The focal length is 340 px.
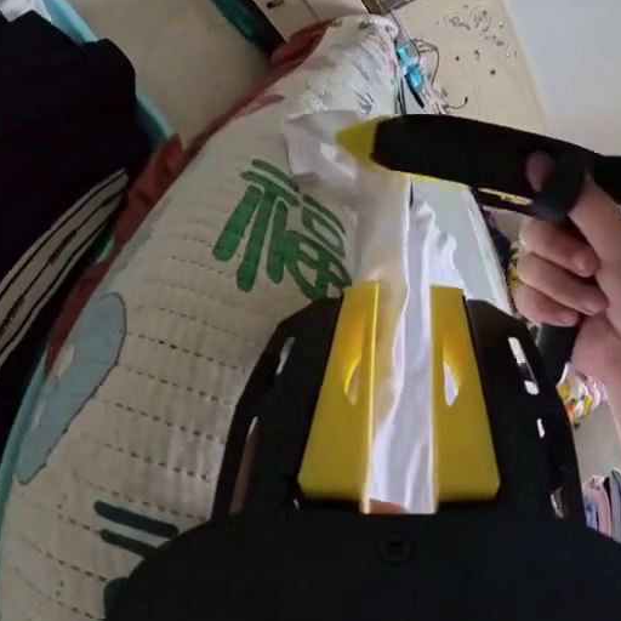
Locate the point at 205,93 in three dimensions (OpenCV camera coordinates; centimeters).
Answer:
(-37.8, -67.1, 95.9)

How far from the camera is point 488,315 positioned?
9.5 centimetres

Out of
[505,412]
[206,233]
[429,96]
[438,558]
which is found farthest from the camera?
[429,96]

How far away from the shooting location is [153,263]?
0.523 ft

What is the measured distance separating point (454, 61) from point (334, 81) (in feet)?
5.254

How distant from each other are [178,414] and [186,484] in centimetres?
2.5

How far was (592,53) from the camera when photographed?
117.2 centimetres

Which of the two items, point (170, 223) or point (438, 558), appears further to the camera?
point (170, 223)

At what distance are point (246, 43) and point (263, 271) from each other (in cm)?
149.5

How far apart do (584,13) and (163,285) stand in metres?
2.447

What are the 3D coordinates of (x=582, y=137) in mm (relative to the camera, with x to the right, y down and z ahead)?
(1809, -1197, 1612)

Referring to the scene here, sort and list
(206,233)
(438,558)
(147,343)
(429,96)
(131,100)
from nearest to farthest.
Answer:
(438,558) < (147,343) < (206,233) < (131,100) < (429,96)

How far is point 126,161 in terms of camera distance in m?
0.358

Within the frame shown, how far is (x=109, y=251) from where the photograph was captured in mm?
306

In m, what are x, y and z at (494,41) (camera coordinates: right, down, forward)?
(0.930, -1.512, 1.320)

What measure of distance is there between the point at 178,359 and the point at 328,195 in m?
0.180

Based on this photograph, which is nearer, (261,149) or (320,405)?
(320,405)

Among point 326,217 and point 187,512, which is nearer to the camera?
point 187,512

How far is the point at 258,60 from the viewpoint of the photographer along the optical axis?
1202 mm

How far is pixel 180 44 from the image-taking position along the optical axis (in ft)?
2.960

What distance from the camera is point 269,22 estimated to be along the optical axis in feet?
3.693

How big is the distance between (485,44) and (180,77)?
161.6 centimetres

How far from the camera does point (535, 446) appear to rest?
59 millimetres
